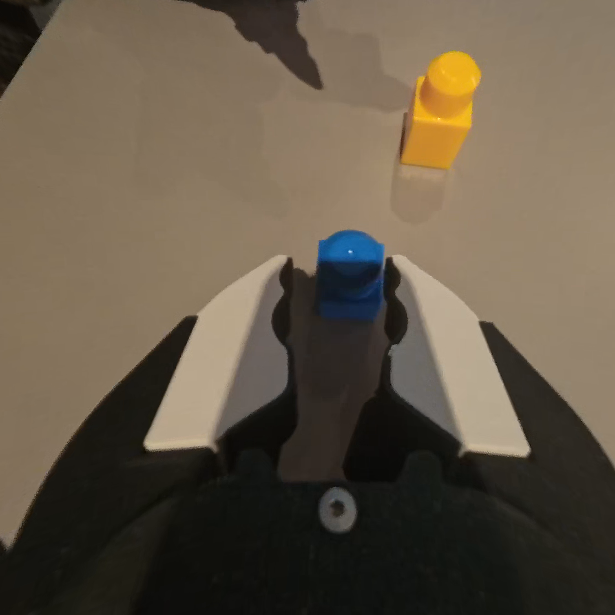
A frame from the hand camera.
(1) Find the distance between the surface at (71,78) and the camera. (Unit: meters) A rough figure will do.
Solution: About 0.24 meters
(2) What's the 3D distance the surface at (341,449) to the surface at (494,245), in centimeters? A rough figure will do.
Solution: About 14 centimeters
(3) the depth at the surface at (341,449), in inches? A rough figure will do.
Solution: About 7 inches
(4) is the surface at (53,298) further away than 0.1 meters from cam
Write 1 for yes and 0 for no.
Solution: 1
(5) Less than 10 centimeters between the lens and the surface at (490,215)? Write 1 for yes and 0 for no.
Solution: 0
